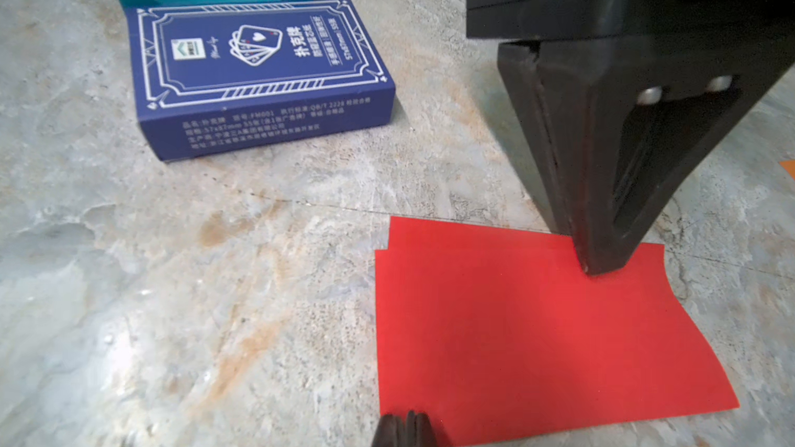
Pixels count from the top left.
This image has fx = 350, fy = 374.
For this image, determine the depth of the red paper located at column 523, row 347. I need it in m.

0.116 m

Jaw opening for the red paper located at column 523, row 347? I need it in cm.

6.5 cm

